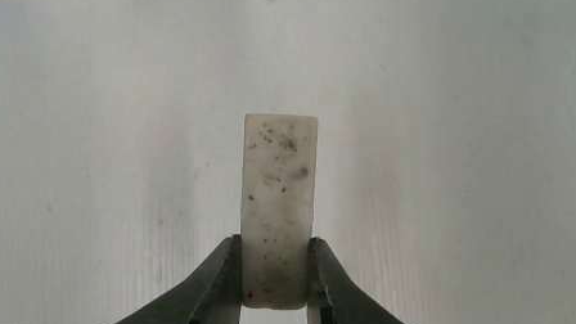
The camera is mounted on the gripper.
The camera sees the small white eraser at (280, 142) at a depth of 15.3 centimeters.
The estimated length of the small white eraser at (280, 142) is 5.8 centimeters.
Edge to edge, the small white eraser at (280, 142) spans 2.1 centimeters.
